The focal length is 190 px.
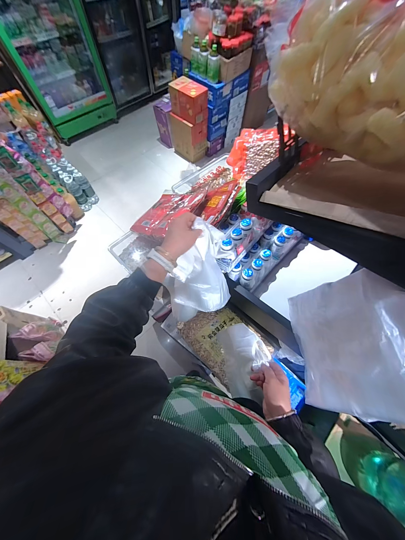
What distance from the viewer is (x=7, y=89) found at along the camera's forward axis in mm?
1718

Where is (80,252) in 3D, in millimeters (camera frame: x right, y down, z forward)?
(-1039, -152, 1644)

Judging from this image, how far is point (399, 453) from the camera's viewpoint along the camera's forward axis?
1.999 feet

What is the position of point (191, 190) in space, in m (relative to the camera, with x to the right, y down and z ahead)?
(-0.053, -0.386, 0.940)

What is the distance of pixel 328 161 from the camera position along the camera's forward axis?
0.373 metres

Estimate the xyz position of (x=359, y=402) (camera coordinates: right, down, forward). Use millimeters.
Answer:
(268, 225, 329)

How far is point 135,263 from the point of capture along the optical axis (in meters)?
0.910

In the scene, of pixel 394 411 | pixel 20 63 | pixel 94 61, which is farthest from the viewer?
pixel 94 61

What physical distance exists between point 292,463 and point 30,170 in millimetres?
1713

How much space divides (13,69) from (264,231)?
7.751 feet

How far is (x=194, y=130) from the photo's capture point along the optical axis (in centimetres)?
183.2

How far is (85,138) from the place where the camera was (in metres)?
2.153

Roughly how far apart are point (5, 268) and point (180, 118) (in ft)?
6.331

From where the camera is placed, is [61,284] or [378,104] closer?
[378,104]

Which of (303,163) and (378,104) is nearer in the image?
(378,104)

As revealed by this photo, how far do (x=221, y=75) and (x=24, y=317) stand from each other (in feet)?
7.524

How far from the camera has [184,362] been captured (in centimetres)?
131.3

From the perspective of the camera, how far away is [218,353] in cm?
79.3

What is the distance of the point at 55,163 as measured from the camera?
5.151 feet

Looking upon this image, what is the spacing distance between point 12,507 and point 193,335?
2.411 feet

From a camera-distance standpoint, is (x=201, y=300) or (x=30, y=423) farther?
(x=201, y=300)

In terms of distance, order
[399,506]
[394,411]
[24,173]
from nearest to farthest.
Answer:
[394,411], [399,506], [24,173]

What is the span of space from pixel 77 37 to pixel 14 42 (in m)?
0.505
